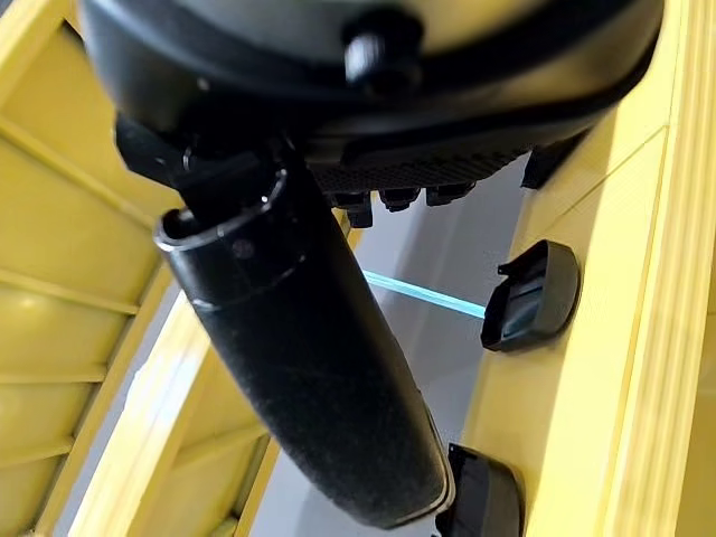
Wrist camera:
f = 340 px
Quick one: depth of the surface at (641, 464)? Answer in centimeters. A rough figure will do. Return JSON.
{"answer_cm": 25}
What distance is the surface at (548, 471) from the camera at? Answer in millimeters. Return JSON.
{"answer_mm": 351}
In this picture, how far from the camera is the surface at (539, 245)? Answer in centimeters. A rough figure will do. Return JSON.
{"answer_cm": 45}
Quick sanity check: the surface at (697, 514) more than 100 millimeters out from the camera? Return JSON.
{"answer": true}
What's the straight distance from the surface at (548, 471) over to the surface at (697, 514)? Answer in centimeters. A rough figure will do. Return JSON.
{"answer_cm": 12}
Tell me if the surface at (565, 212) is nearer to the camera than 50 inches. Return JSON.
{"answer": true}
